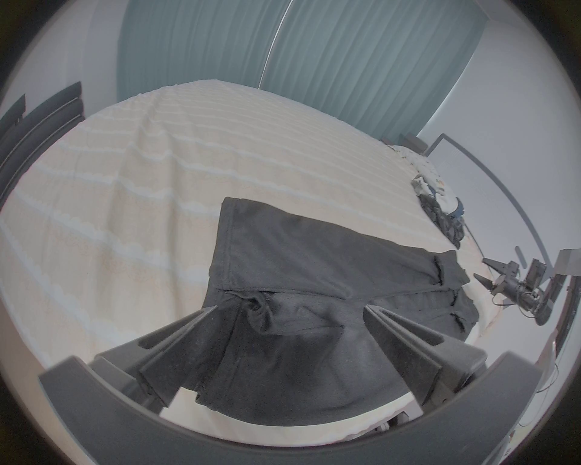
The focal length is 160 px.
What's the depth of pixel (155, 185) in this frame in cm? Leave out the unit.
15.1
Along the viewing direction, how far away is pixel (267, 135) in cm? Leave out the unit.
34.1
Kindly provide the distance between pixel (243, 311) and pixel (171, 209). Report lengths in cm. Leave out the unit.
12.9
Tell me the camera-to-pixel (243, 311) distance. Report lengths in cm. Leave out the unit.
11.0
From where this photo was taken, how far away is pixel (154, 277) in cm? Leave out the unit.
10.4
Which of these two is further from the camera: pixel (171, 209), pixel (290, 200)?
pixel (290, 200)
